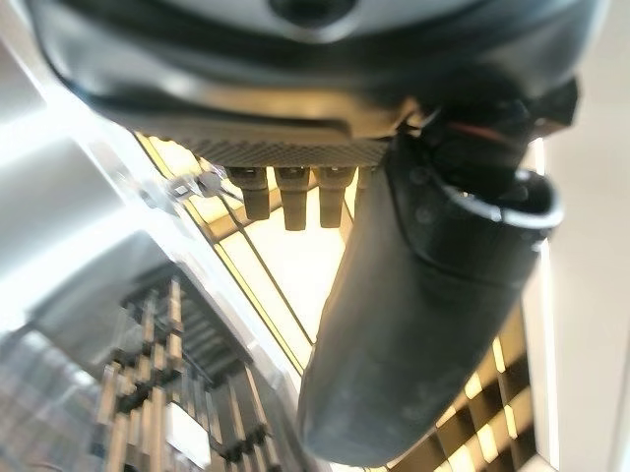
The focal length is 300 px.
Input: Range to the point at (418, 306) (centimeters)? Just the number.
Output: 6
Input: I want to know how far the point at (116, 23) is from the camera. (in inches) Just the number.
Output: 2
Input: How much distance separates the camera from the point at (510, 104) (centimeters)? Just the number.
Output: 5
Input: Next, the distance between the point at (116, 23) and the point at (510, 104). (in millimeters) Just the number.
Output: 64
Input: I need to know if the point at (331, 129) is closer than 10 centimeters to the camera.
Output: yep
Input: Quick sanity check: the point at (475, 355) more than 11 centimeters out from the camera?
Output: nope
